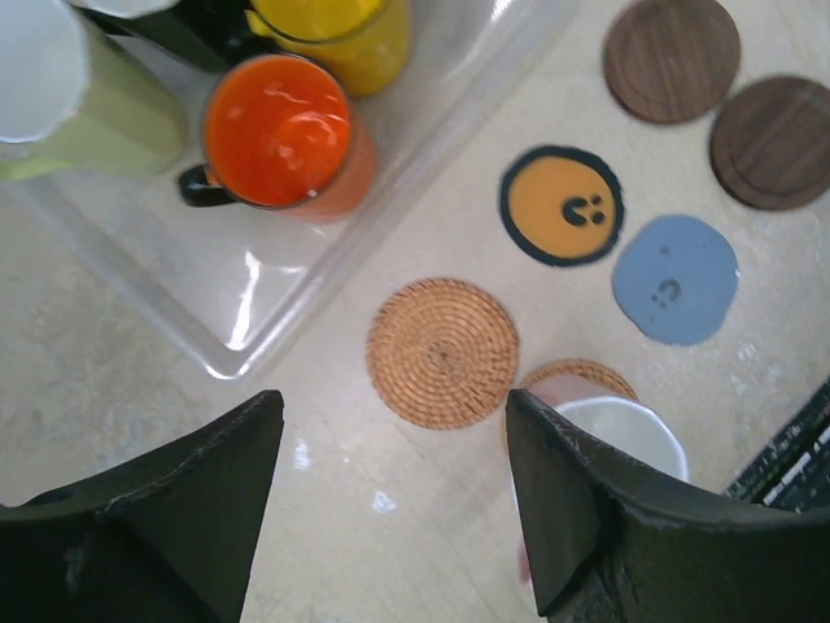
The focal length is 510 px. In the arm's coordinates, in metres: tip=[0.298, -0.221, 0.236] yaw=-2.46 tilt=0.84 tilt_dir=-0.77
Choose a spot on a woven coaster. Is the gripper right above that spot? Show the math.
Woven coaster: at (442, 351)
Spot straight below the gripper: (443, 350)
Error right in the picture ≈ 0.000 m
Error up in the picture ≈ 0.000 m
Picture right, in the arm's axes = (cos(yaw), sin(yaw)) = (cos(-2.46), sin(-2.46)) = (-0.777, -0.630)
Picture up, in the arm's axes = (-sin(yaw), cos(yaw)) = (0.630, -0.777)
Move = error right * picture right + error up * picture up = 0.000 * (-0.777, -0.630) + 0.000 * (0.630, -0.777) = (0.000, 0.000) m
Goal = tip + move = (0.298, -0.221) + (0.000, 0.000) = (0.298, -0.221) m
Distance to move = sqrt(0.000^2 + 0.000^2) = 0.000 m
Lined up (within 0.02 m)? 0.000 < 0.02, so yes
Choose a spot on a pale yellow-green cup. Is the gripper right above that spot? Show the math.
Pale yellow-green cup: at (84, 107)
Spot straight below the gripper: (443, 350)
Error right in the picture ≈ -0.184 m
Error up in the picture ≈ 0.135 m
Picture right, in the arm's axes = (cos(yaw), sin(yaw)) = (cos(-2.46), sin(-2.46)) = (-0.777, -0.630)
Picture up, in the arm's axes = (-sin(yaw), cos(yaw)) = (0.630, -0.777)
Move = error right * picture right + error up * picture up = -0.184 * (-0.777, -0.630) + 0.135 * (0.630, -0.777) = (0.228, 0.011) m
Goal = tip + move = (0.298, -0.221) + (0.228, 0.011) = (0.526, -0.210) m
Distance to move = sqrt(0.228^2 + 0.011^2) = 0.228 m
Lined up (within 0.02 m)? 0.228 >= 0.02, so no
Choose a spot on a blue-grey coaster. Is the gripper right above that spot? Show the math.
Blue-grey coaster: at (676, 273)
Spot straight below the gripper: (443, 350)
Error right in the picture ≈ 0.161 m
Error up in the picture ≈ 0.055 m
Picture right, in the arm's axes = (cos(yaw), sin(yaw)) = (cos(-2.46), sin(-2.46)) = (-0.777, -0.630)
Picture up, in the arm's axes = (-sin(yaw), cos(yaw)) = (0.630, -0.777)
Move = error right * picture right + error up * picture up = 0.161 * (-0.777, -0.630) + 0.055 * (0.630, -0.777) = (-0.090, -0.144) m
Goal = tip + move = (0.298, -0.221) + (-0.090, -0.144) = (0.208, -0.365) m
Distance to move = sqrt((-0.090)^2 + (-0.144)^2) = 0.170 m
Lined up (within 0.02 m)? 0.170 >= 0.02, so no
